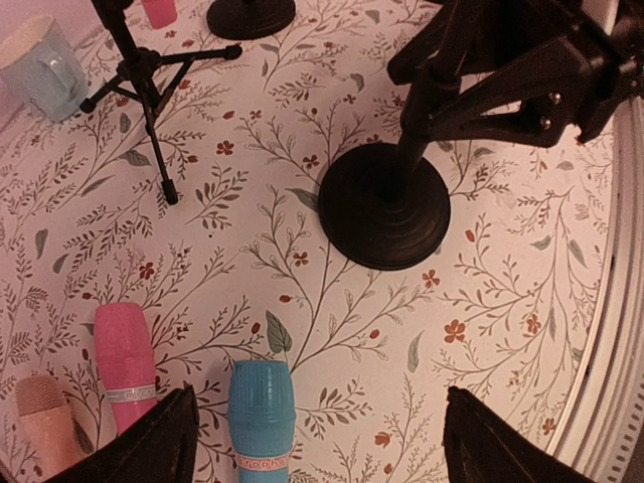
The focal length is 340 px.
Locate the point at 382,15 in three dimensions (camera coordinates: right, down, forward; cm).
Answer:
(8.2, -28.3, 37.1)

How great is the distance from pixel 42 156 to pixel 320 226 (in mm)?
325

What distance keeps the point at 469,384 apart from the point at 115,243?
0.315 m

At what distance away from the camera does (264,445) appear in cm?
18.2

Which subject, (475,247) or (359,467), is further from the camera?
(475,247)

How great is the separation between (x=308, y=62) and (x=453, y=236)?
23.1cm

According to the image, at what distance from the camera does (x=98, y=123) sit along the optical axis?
307 mm

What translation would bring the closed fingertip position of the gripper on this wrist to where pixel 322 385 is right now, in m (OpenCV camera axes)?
(0.002, 0.055, 0.138)

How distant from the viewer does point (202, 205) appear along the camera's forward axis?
27.6 cm

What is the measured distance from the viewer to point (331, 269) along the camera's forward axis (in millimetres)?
261

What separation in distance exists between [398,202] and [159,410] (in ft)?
0.740

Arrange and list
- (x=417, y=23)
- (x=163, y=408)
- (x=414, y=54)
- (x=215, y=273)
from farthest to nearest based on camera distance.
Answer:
(x=417, y=23)
(x=215, y=273)
(x=414, y=54)
(x=163, y=408)

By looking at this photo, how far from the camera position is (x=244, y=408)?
18.9 centimetres

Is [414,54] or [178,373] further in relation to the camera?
[178,373]

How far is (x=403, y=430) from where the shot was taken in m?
0.220

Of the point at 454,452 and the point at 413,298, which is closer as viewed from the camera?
the point at 454,452

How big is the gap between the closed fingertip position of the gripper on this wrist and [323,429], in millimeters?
153

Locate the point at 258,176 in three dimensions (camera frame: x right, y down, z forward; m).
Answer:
(-0.052, -0.052, 0.286)

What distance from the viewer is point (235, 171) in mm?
288

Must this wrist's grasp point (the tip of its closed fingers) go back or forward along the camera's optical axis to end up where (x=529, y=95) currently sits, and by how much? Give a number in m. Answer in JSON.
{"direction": "forward", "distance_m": 0.028}

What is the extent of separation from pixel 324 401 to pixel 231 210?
166 millimetres

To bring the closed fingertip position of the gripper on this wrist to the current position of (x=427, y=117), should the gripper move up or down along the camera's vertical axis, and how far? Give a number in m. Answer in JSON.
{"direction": "up", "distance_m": 0.109}

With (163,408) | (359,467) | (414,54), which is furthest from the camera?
(359,467)

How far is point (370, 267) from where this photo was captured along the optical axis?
0.850 ft

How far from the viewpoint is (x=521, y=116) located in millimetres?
155

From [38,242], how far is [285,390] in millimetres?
278

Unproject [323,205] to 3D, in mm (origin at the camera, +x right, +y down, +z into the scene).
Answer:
(4, -25, 268)
